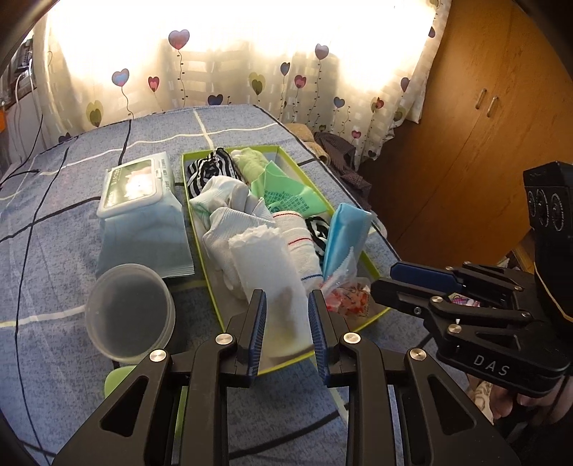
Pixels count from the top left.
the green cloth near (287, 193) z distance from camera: 23.3 centimeters
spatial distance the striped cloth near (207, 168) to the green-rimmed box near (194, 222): 9.3 centimeters
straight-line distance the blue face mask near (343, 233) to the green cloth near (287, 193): 8.2 centimeters
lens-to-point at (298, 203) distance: 23.1 centimeters
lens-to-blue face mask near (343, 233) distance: 18.3 centimeters
